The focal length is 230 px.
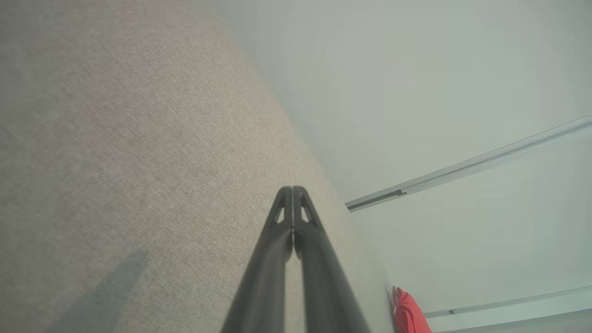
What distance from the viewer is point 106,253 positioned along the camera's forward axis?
11.2 centimetres

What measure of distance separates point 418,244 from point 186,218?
43.03 inches

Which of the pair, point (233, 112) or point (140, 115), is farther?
point (233, 112)

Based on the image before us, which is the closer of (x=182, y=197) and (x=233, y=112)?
(x=182, y=197)

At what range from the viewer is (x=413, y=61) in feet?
2.036

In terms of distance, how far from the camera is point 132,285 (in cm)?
11.8

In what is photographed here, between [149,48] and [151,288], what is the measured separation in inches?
7.12

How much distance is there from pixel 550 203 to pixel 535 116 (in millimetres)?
375

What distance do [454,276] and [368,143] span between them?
32.57 inches

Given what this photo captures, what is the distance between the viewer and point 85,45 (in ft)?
0.450

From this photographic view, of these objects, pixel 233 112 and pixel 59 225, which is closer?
pixel 59 225

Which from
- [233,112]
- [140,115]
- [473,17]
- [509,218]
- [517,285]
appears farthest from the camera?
[517,285]

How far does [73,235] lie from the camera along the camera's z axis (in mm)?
104

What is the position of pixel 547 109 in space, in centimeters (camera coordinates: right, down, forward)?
(73.6, -19.7, 62.2)

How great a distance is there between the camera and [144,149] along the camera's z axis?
0.480 feet

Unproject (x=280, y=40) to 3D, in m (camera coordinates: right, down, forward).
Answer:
(-0.043, -0.385, 0.633)

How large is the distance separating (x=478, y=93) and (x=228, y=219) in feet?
2.617

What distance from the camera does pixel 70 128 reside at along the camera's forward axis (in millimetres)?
116

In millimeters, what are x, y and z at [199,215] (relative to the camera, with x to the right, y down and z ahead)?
(-69, 28, 162)

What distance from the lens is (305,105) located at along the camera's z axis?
73.1 cm

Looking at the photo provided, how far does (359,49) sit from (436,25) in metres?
0.198

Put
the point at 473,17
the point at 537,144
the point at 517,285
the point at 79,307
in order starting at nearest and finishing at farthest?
the point at 79,307
the point at 473,17
the point at 537,144
the point at 517,285

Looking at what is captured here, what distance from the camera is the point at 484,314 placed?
1.122 m
